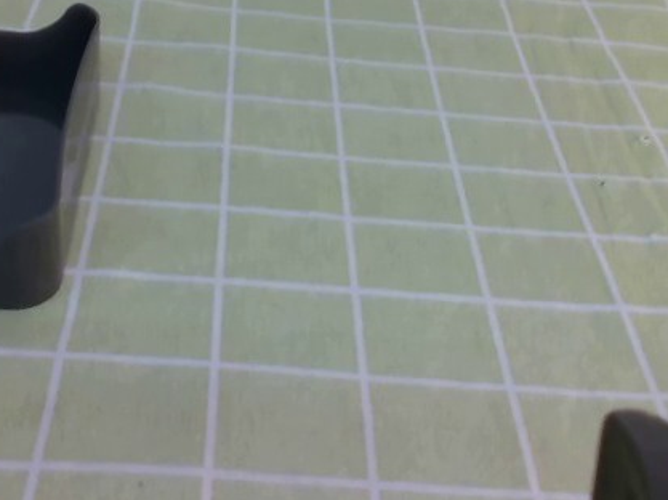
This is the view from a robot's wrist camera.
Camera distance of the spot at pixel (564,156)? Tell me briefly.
Roughly 0.442 m from the viewpoint.
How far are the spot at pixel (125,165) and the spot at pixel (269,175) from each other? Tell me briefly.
I'd say 0.059 m.
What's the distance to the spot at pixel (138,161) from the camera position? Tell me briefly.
0.392 m.
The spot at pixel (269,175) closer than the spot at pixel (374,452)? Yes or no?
No
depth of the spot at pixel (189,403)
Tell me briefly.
0.309 m or so.
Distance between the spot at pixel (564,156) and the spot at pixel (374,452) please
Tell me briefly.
It's about 0.194 m.
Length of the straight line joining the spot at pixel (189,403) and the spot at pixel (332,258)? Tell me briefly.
Around 0.088 m, point to point.
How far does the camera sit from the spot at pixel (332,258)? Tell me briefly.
I'd estimate 0.369 m.
